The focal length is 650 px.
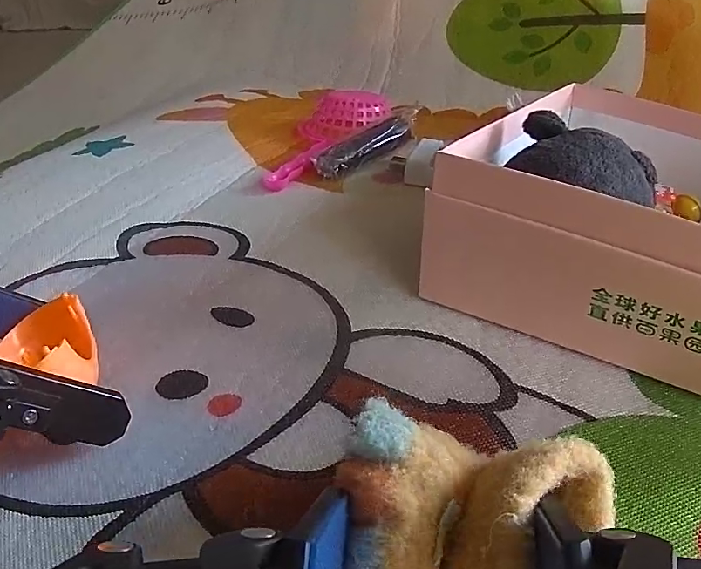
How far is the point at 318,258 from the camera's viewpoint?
1.047ft

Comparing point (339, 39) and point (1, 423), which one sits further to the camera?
point (339, 39)

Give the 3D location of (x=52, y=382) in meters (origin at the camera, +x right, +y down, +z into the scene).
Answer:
(-0.087, 0.026, 0.173)

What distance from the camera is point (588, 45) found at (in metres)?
0.490

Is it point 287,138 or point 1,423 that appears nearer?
point 1,423

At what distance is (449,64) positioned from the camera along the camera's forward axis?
0.562 metres

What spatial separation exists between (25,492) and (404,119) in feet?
1.094

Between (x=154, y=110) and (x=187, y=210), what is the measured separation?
21.5cm

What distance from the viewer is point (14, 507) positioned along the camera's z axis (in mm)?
182

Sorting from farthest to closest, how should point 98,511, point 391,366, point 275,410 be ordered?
1. point 391,366
2. point 275,410
3. point 98,511

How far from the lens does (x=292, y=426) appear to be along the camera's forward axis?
0.217 meters

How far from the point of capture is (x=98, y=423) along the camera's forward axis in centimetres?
18.7

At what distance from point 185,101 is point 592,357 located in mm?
447

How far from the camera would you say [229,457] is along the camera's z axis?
204 millimetres

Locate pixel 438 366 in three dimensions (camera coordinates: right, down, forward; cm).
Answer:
(3.4, 3.1, 24.6)

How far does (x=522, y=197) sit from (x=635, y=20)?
343 mm

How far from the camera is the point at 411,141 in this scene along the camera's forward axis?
0.461m

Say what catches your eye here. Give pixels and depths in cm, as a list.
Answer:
- pink cardboard box (653, 321): 22.4 cm
- tan plush toy (479, 486): 12.9 cm
- dark plush (588, 159): 25.9 cm
